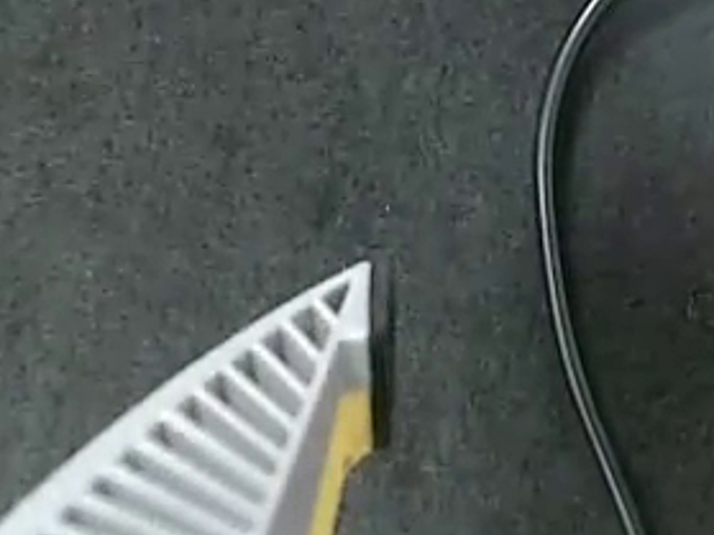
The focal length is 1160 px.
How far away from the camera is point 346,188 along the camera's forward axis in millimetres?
173

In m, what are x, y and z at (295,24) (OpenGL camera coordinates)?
(-0.009, 0.037, -0.174)

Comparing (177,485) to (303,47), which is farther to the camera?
(303,47)

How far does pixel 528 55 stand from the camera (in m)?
0.171

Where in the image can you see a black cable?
(546, 188)

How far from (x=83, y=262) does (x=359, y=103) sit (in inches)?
1.84

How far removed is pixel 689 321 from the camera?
0.169 metres

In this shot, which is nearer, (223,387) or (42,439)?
(223,387)

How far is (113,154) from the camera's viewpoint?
0.176 m

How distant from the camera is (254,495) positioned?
0.098m

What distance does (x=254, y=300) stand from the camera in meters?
0.174

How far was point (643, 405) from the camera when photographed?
169mm

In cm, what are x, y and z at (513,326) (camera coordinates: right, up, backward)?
(2.3, -0.9, -17.1)

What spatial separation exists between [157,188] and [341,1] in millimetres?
39

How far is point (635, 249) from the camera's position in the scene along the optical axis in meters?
0.169

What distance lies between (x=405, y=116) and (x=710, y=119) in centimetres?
4.5

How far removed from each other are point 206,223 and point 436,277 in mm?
35
